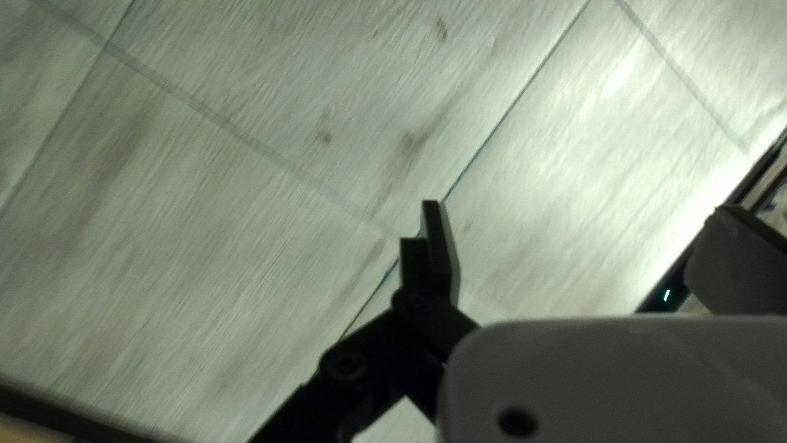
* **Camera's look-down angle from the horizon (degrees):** 67
